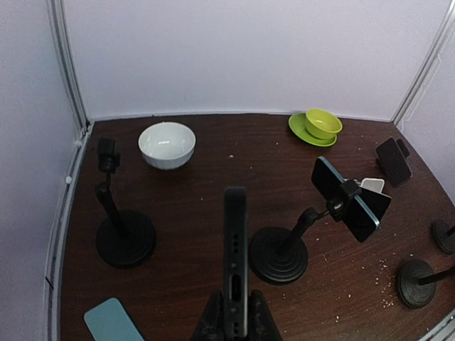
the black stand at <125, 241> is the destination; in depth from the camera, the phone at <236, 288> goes farther
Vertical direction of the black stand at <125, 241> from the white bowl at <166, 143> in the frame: down
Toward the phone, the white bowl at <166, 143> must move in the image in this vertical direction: down.
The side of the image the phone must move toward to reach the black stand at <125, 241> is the left.
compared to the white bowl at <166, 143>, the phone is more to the right in this shot.
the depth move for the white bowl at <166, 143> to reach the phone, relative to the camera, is closer
